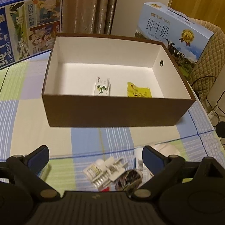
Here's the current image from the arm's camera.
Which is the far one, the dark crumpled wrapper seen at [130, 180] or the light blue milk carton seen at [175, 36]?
The light blue milk carton, by depth.

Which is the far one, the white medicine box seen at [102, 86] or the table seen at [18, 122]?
The white medicine box, by depth.

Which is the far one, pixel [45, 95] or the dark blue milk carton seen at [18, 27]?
The dark blue milk carton seen at [18, 27], by depth.

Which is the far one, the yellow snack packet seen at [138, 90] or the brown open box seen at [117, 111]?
The yellow snack packet, by depth.

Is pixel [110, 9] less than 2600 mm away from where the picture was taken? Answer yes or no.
Yes.

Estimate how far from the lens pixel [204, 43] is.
It's roughly 43.9 cm from the lens.

